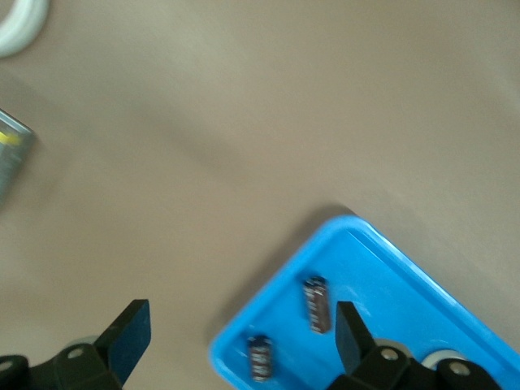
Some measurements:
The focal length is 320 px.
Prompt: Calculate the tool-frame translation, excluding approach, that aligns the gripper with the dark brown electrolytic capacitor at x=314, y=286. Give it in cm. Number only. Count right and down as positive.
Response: 7.1, 5.8

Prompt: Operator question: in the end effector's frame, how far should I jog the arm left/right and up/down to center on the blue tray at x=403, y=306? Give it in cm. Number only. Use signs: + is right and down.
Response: 18.2, 8.9

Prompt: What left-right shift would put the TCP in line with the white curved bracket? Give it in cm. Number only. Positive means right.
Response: -26.2

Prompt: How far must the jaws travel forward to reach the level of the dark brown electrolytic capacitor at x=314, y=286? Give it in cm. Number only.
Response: 19.8

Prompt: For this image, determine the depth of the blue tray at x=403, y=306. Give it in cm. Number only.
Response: 38.2

